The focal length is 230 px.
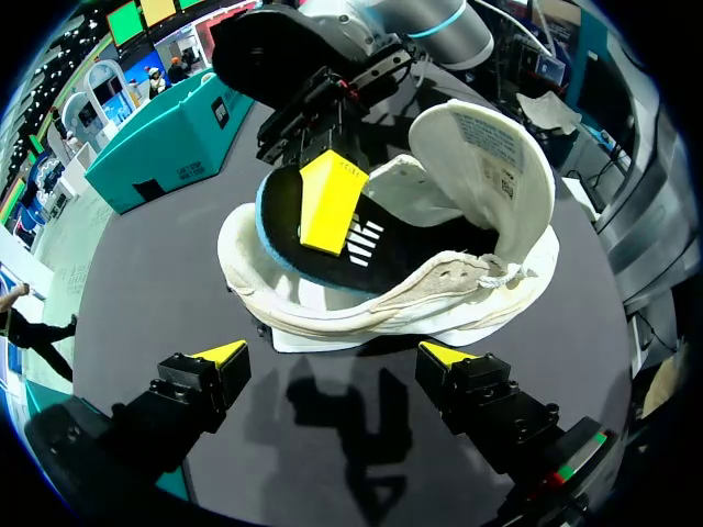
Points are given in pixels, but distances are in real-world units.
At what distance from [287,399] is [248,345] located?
61mm

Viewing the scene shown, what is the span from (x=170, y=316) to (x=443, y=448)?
1.006 ft

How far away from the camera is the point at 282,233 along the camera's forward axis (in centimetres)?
8.7

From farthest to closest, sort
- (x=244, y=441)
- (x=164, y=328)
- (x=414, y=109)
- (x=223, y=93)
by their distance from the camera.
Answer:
(x=414, y=109) → (x=223, y=93) → (x=164, y=328) → (x=244, y=441)

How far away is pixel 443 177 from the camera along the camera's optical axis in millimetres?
117

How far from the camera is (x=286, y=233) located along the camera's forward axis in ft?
0.29

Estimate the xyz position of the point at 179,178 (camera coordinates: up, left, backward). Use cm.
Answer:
(14.3, 27.8, -30.3)

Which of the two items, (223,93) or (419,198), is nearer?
(419,198)

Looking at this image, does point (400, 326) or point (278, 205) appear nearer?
point (278, 205)

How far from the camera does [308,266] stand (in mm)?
93

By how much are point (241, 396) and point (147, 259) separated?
0.25 meters

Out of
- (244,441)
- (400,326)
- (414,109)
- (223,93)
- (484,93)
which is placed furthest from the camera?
(484,93)

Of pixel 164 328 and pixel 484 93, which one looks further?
pixel 484 93

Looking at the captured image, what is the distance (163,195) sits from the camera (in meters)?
0.32

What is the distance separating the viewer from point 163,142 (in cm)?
23.3

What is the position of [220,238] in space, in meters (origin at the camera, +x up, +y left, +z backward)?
(0.012, 0.062, -0.105)

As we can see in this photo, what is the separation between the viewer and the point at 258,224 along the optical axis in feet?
0.27

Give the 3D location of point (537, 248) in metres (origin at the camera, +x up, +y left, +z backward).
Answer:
(0.011, -0.150, -0.134)

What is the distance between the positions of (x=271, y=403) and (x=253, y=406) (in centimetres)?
1.9

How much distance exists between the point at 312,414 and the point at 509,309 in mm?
176

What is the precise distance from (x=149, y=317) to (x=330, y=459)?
260 millimetres

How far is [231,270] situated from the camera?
4.09 inches

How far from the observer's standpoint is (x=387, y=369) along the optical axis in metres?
0.17
